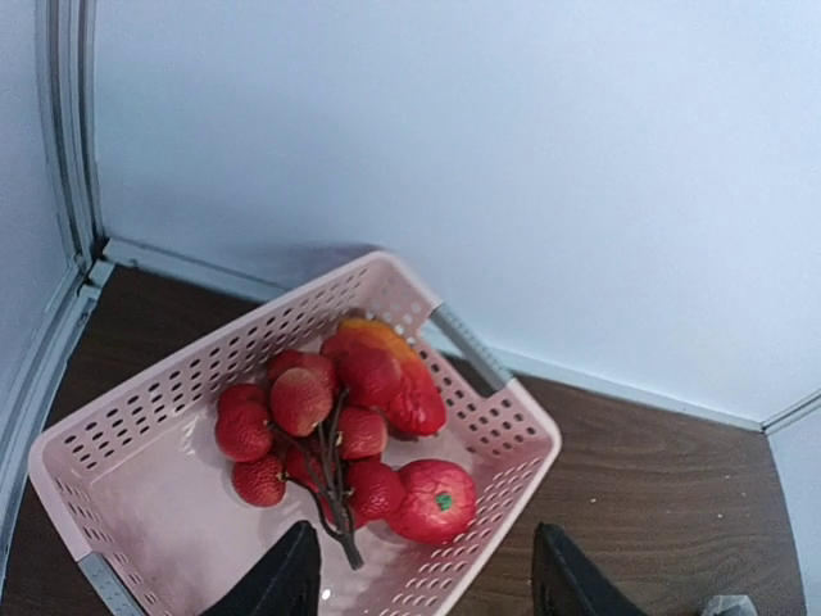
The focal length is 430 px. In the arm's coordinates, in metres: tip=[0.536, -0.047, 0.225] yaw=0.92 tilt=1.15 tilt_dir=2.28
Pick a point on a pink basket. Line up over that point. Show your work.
Pink basket: at (130, 474)
Spot straight below the gripper: (288, 582)
Gap right in the picture: about -0.121 m
Gap up in the picture: about 0.048 m
Picture right, in the arm's axes = (cos(yaw), sin(yaw)) = (cos(0.92), sin(0.92)) = (0.606, 0.796)
Picture up, in the arm's axes = (-sin(yaw), cos(yaw)) = (-0.796, 0.606)
Move = gap right * picture right + gap up * picture up = -0.121 * (0.606, 0.796) + 0.048 * (-0.796, 0.606) = (-0.112, -0.067) m
Target = tip + move = (0.536, -0.047) + (-0.112, -0.067) = (0.424, -0.114) m
Distance to move = sqrt((-0.112)^2 + (-0.067)^2) = 0.131 m
Already lined up (within 0.02 m)? 0.131 >= 0.02, so no
